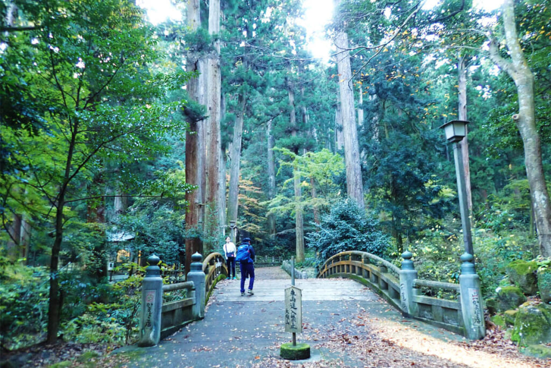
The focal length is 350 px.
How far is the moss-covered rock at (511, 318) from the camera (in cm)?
579.7
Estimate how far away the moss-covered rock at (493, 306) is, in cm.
636.7
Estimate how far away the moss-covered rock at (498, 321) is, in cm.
601.2
